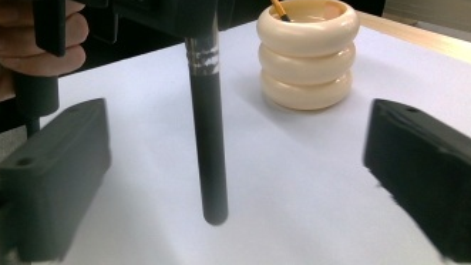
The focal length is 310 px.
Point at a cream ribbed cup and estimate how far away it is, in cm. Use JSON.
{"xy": [308, 46], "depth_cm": 28.6}
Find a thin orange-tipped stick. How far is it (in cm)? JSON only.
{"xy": [276, 4], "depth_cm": 33.5}
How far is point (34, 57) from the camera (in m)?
0.176
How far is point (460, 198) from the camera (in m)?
0.064
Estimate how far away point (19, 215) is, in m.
0.060
